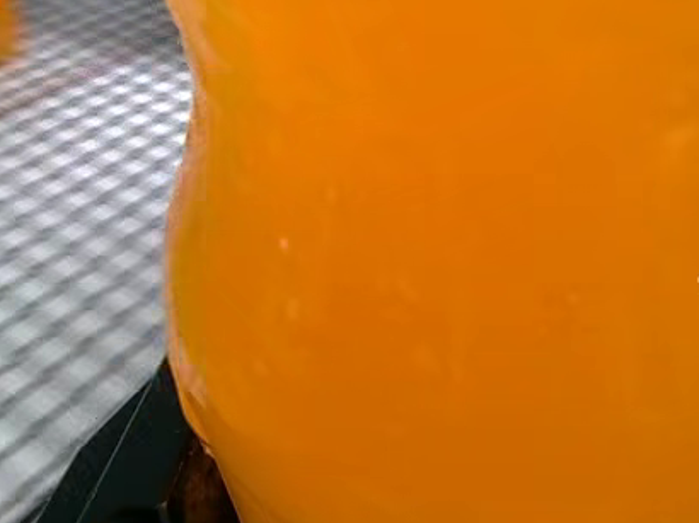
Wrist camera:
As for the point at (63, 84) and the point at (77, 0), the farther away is the point at (77, 0).
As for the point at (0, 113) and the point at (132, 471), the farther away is the point at (0, 113).
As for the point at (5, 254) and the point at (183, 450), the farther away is the point at (5, 254).
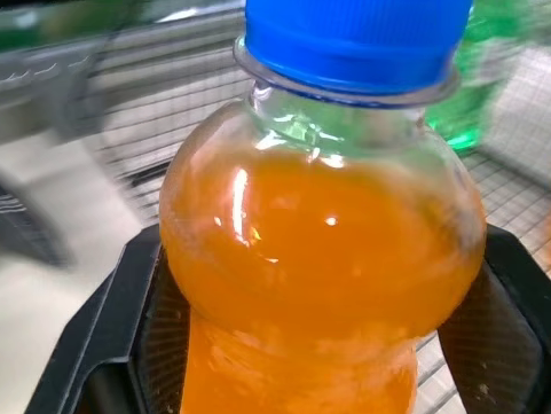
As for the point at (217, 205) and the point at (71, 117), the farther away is the point at (71, 117).
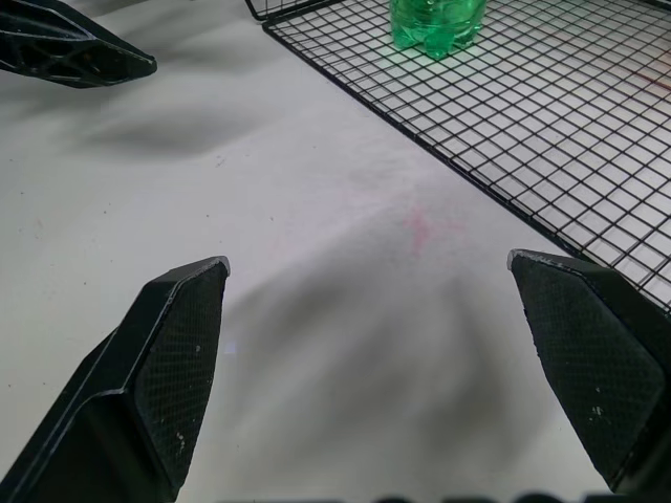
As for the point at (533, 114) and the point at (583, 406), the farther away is the point at (533, 114).
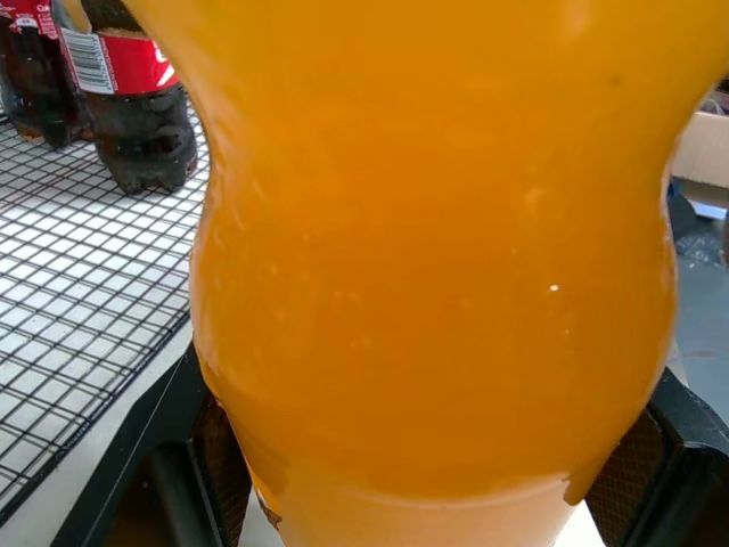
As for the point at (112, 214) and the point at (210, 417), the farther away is the point at (112, 214).
